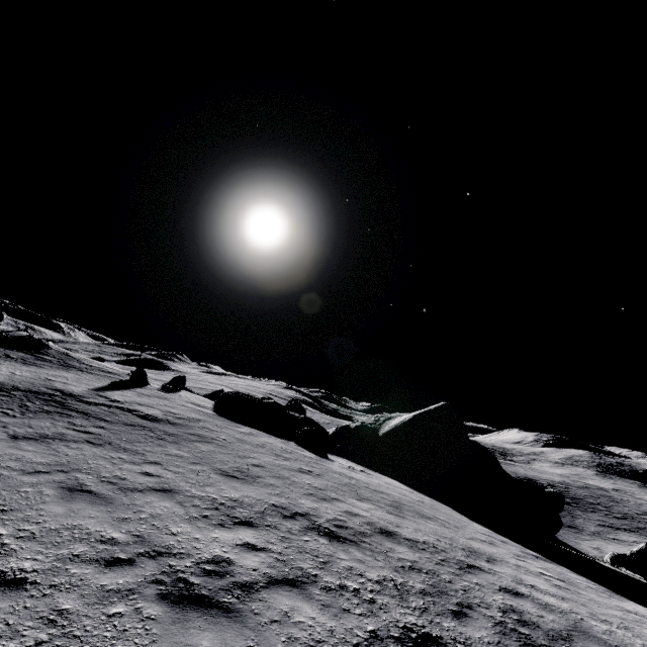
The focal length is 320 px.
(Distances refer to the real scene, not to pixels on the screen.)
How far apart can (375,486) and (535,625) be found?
27.6 ft

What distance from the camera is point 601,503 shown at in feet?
162

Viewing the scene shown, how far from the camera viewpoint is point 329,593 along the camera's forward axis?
5457 millimetres

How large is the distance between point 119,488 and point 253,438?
9.72m

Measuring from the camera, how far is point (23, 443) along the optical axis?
888cm

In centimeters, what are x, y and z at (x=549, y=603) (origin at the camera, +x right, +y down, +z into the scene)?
(498, 616, 713)

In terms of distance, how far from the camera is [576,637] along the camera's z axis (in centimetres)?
601

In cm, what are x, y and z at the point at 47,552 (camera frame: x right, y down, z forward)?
(-412, 341, 482)

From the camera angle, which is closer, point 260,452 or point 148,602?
point 148,602

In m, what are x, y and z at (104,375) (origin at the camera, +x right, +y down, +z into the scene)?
(-17.41, 4.14, 25.73)

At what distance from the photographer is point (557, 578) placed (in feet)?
31.1

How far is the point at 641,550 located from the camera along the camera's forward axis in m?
15.0

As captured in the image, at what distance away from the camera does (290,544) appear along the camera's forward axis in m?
6.87

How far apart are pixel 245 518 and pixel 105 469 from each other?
3.98 meters

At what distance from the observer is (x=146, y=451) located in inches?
420

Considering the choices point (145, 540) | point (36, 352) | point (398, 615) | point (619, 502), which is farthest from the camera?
point (619, 502)

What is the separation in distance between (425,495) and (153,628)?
51.8 feet

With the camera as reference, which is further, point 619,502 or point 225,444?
point 619,502

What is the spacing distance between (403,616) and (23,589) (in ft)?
17.9

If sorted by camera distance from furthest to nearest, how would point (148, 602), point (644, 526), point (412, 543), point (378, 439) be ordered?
point (644, 526) > point (378, 439) > point (412, 543) > point (148, 602)

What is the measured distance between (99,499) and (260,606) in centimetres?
427

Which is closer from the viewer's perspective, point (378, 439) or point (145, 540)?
point (145, 540)

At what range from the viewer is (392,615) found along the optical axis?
531 cm
